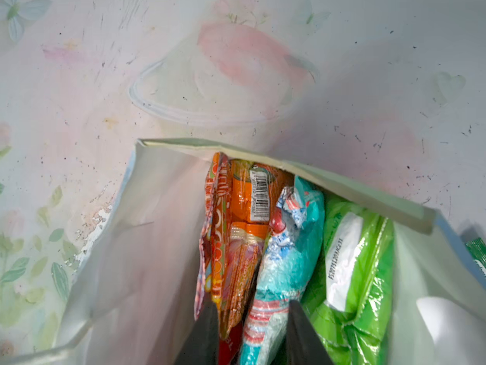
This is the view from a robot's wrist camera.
Q: How far forward, along the gripper's axis, is the teal packet at (288, 268) from the tips of the jaws, in inches? Tell me briefly.
A: Around 2.2 inches forward.
Q: How far do I shift left or right to line up with the teal packet at (288, 268), in inches? Tell me briefly.
A: It comes to 1.0 inches right.
